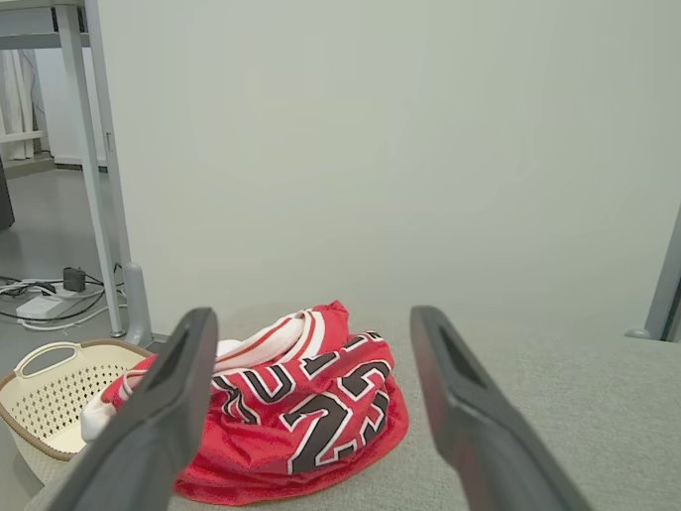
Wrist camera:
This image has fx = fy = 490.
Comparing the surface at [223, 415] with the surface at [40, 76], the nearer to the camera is the surface at [223, 415].
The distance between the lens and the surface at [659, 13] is 665 mm.
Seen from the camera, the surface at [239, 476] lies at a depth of 263 mm.
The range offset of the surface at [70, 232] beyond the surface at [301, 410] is 1604 mm.
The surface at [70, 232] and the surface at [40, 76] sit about 1038 mm from each other.
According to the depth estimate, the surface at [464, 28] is 724 mm from the camera.
